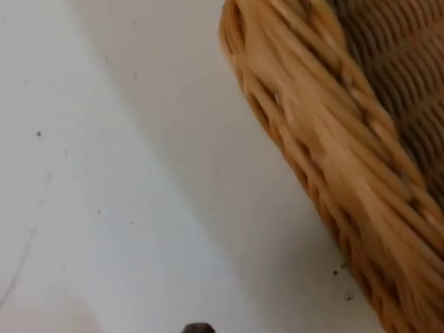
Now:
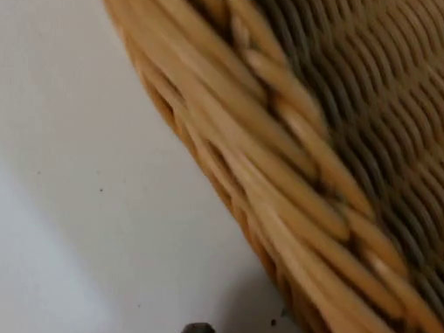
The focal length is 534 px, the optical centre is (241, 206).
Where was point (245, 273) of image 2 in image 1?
[311, 237]
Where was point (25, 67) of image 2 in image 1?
[161, 82]
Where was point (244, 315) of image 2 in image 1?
[310, 269]
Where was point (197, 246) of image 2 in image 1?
[276, 215]
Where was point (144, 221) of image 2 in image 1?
[240, 196]
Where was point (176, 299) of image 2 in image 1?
[263, 254]
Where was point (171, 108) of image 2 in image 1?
[265, 113]
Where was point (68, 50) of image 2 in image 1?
[188, 68]
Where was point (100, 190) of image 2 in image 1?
[211, 172]
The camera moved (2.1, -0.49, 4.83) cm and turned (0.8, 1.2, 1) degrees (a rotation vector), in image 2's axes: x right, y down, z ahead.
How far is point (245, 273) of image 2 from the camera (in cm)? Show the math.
In image 1: (311, 237)
Lens distortion: small
Corrected for the turn = (311, 237) rotated by (-0.8, -1.2, -1) degrees = (300, 243)
Parallax in x = 300 - 245 = 55 px
Pixels from centre = 300 - 241 = 59 px
Depth = (focal length × move right - pixels from centre × move ahead) / parallax = (534 × 2.1 - 59 × 4.83) / 55 = (1121.4 - 284.97) / 55 = 836.43 / 55 = 15.2 cm
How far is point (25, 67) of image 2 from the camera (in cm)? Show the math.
In image 1: (161, 82)
Lens distortion: small
Corrected for the turn = (161, 82) rotated by (-0.8, -1.2, -1) degrees = (148, 91)
Parallax in x = 148 - 25 = 123 px
Pixels from centre = 148 - 241 = -93 px
Depth = (focal length × move right - pixels from centre × move ahead) / parallax = (534 × 2.1 - (-93) × 4.83) / 123 = (1121.4 - (-449.19)) / 123 = 1570.59 / 123 = 12.8 cm
